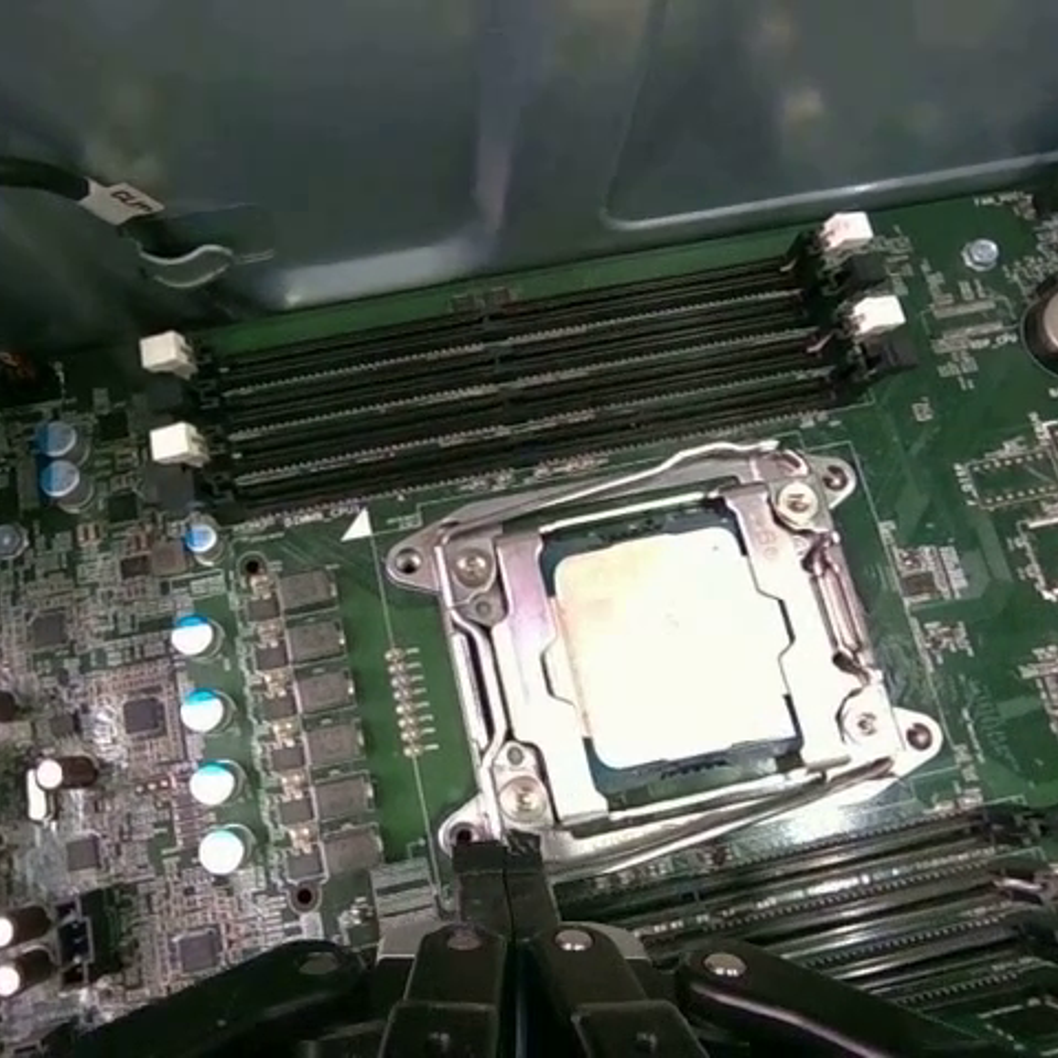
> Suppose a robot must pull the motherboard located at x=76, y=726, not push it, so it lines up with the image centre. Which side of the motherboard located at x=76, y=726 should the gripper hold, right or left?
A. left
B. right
B
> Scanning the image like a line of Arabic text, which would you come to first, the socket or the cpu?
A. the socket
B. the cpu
B
